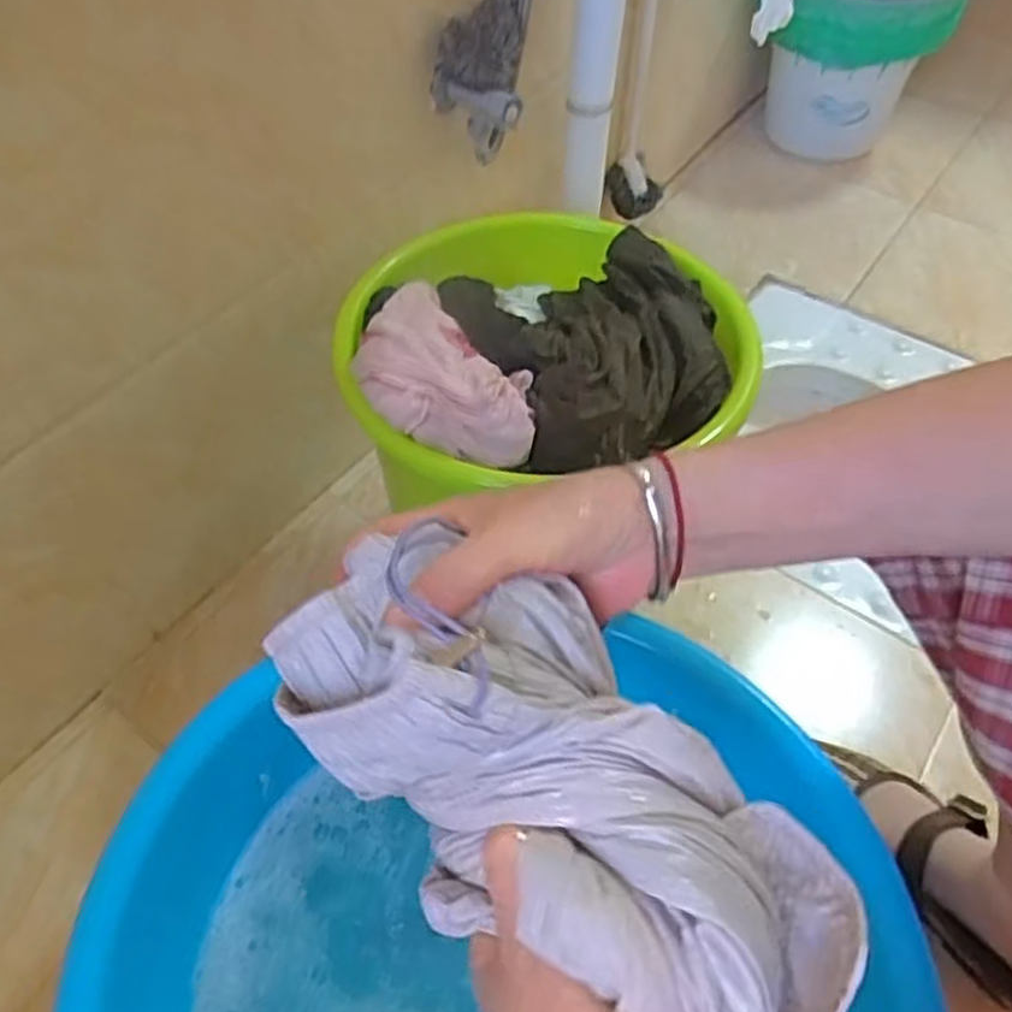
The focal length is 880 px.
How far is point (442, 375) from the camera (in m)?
0.576
